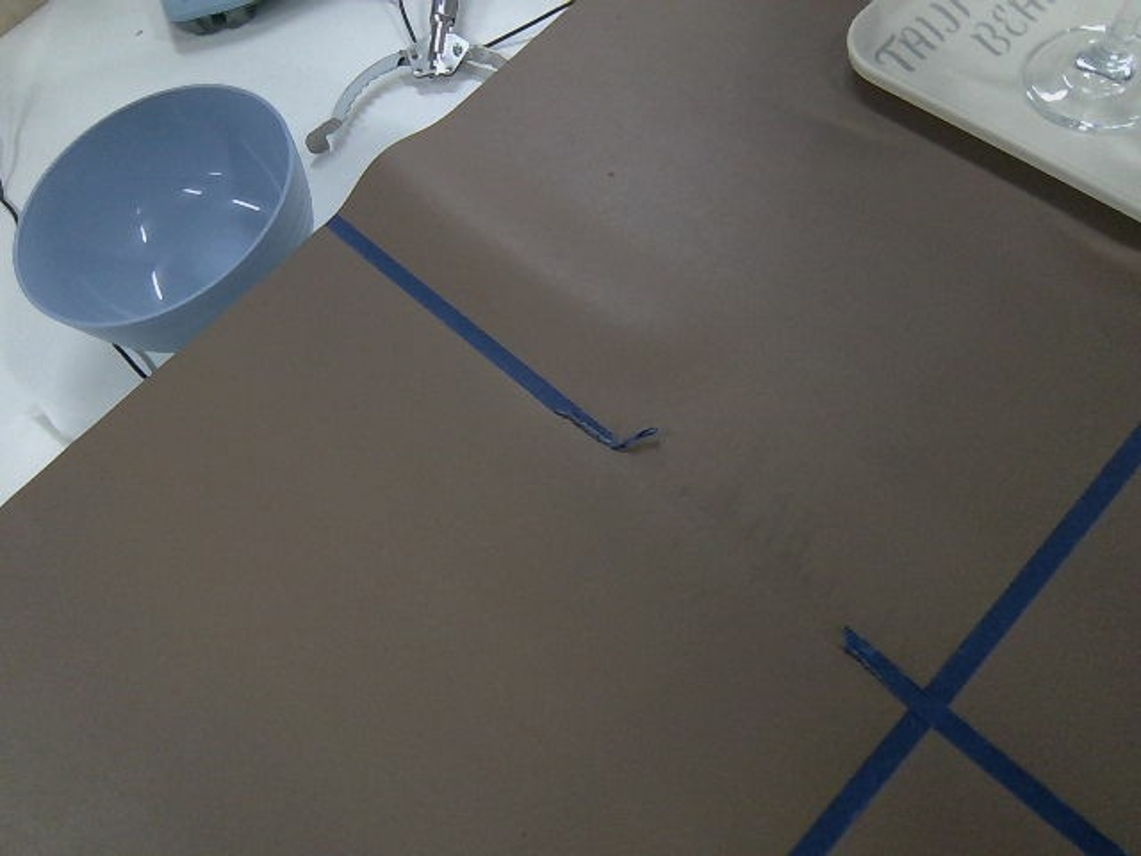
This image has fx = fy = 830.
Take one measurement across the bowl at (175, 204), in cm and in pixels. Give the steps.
True size ~ 18.8 cm
Edge pixels: (47, 312), (279, 115)
Apparent size = sqrt((279 - 47)**2 + (312 - 115)**2) = 304 px
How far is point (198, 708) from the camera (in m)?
0.38
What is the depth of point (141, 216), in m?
0.57
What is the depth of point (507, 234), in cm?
46.0
